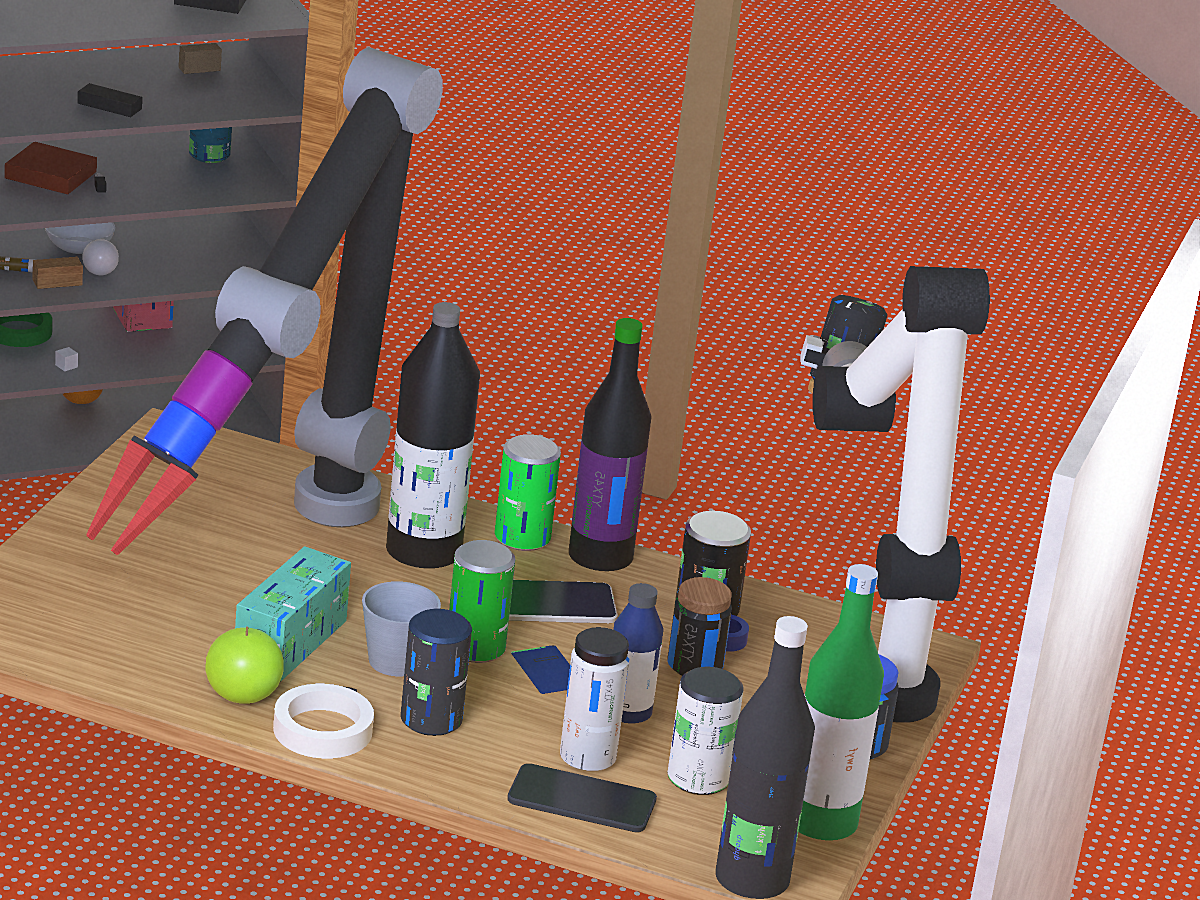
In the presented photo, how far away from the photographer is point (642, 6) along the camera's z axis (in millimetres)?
7513

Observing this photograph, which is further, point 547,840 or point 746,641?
point 746,641

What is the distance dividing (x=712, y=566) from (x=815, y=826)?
1.350 ft

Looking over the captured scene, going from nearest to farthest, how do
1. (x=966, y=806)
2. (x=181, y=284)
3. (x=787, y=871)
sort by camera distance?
(x=787, y=871)
(x=966, y=806)
(x=181, y=284)

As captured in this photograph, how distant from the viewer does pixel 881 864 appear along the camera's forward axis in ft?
15.843

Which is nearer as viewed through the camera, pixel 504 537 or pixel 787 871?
pixel 787 871

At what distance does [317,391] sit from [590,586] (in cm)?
39.0

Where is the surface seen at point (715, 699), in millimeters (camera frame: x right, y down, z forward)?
(118, 256, 3552)

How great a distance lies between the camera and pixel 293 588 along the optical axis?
373.4 centimetres

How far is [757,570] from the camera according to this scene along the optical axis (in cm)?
548.9

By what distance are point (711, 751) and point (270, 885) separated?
1.226 m

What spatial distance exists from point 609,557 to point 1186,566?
1918 mm

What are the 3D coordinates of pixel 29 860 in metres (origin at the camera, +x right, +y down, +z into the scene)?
(-0.762, 0.549, 4.631)

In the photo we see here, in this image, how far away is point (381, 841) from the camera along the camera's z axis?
4752 millimetres

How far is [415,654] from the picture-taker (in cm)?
361.2

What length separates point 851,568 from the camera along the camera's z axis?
345.5cm

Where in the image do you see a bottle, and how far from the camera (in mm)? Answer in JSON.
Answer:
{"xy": [843, 714], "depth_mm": 3489}

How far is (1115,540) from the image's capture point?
3.539 metres
